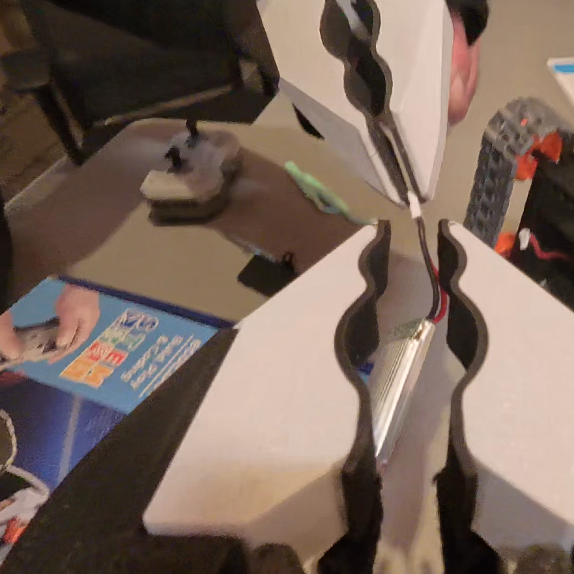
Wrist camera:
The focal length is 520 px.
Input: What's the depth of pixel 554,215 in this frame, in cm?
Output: Roughly 25 cm.
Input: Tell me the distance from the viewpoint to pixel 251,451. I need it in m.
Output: Maybe 0.08 m.
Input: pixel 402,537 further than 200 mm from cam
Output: Yes
